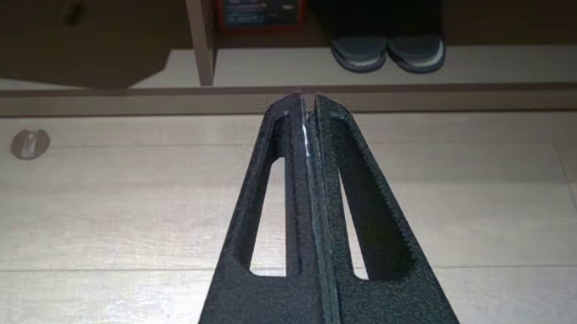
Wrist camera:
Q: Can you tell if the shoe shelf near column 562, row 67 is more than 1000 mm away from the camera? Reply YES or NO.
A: NO
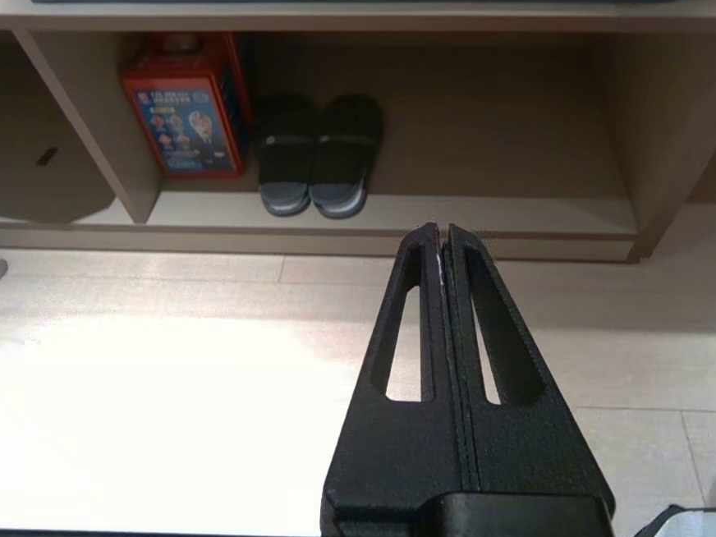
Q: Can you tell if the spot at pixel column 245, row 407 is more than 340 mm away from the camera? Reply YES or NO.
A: YES
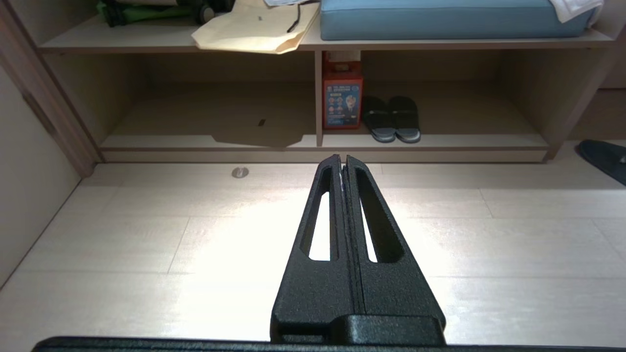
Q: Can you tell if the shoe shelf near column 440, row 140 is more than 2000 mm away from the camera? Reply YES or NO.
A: NO
